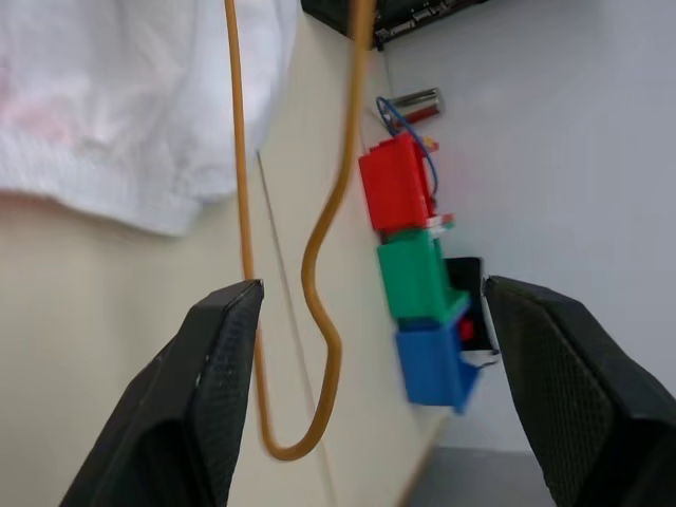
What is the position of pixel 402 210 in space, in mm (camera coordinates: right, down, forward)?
(90, -53, 550)

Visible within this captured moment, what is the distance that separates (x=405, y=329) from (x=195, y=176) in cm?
40.2

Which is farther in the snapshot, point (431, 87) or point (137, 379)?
point (431, 87)

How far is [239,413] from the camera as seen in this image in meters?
0.080

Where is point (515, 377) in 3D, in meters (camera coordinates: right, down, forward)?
(0.038, 0.027, 0.087)

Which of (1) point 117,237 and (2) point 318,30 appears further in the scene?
(2) point 318,30

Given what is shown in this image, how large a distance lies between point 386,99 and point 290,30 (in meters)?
0.307

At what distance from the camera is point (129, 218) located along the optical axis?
238mm

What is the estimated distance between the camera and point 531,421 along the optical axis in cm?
8.0

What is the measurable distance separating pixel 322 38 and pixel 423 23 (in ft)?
0.784

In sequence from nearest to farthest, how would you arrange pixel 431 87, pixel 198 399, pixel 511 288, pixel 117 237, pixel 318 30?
pixel 198 399
pixel 511 288
pixel 117 237
pixel 318 30
pixel 431 87

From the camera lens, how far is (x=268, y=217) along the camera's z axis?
1.202 ft

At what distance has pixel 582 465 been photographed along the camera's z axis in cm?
6.4

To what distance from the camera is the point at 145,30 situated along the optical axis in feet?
0.821

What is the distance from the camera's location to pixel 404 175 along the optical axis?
0.539 meters

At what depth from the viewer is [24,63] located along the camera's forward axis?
0.191m

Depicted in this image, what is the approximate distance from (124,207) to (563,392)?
23.2cm

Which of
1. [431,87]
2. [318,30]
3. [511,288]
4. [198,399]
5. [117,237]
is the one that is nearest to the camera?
[198,399]

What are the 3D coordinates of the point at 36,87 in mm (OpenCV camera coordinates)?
(-141, -77, 194)

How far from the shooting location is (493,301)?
0.327ft

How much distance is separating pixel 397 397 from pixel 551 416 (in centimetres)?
53.0

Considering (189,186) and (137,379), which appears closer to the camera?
(137,379)
